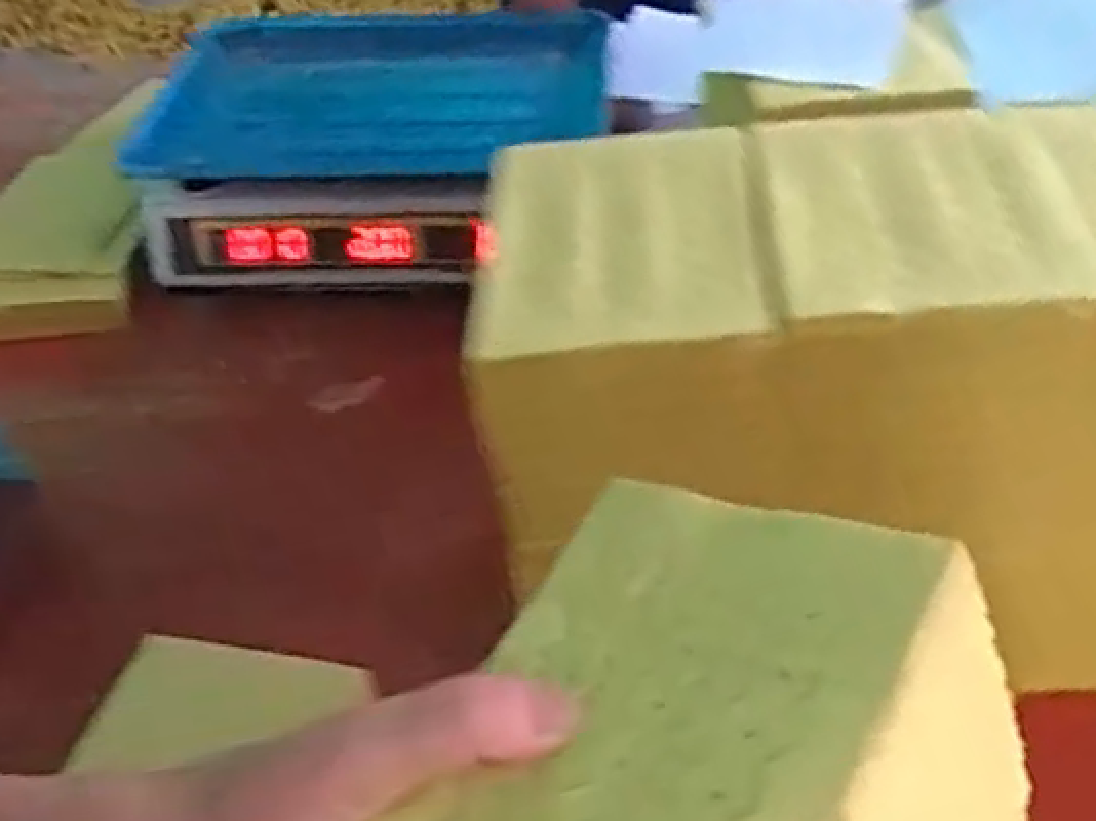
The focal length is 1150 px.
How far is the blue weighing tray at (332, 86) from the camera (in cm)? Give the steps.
Opposite edges: (132, 126), (605, 117)
Actual span ~ 34.7 cm
Span in pixels = sqrt((605 - 132)**2 + (126 - 117)**2) = 473 px
Depth = focal length * actual span / span in pixels = 1150 * 34.7 / 473 = 84.4 cm
